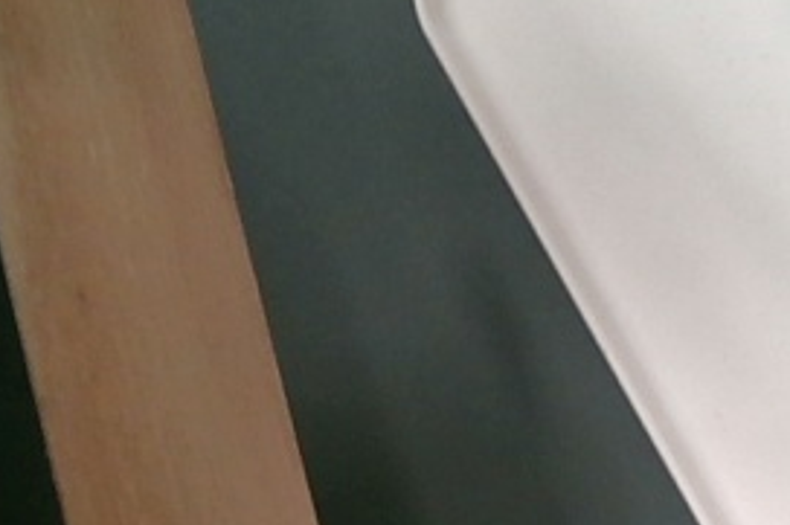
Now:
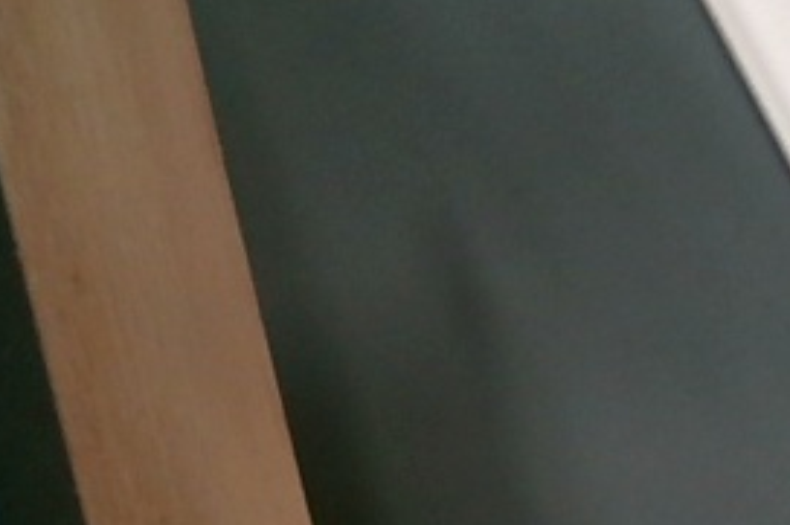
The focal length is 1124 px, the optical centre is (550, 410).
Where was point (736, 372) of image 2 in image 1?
[535, 474]
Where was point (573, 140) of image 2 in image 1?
[383, 264]
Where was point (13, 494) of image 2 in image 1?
on the gripper
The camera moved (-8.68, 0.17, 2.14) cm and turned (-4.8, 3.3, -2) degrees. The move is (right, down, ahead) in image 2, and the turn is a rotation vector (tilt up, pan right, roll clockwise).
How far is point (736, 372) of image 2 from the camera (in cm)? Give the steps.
Match in image 1: (535, 474)
Lens distortion: small
Corrected for the turn = (535, 474) rotated by (4.8, -3.3, 2) degrees = (470, 378)
Parallax in x = 470 − 736 = -266 px
Pixels from centre = 470 − 550 = -80 px
Depth = (focal length × move right − pixels from centre × move ahead) ÷ parallax = (1124 × (-8.68) − (-80) × 2.14) ÷ (-266) = (-9756.32 − (-171.2)) ÷ (-266) = -9585.12 ÷ (-266) = 36.0 cm
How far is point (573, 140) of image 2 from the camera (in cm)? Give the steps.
Match in image 1: (383, 264)
Lens distortion: small
Corrected for the turn = (383, 264) rotated by (4.8, -3.3, 2) degrees = (320, 158)
Parallax in x = 320 − 573 = -253 px
Pixels from centre = 320 − 550 = -230 px
Depth = (focal length × move right − pixels from centre × move ahead) ÷ parallax = (1124 × (-8.68) − (-230) × 2.14) ÷ (-253) = (-9756.32 − (-492.2)) ÷ (-253) = -9264.12 ÷ (-253) = 36.6 cm
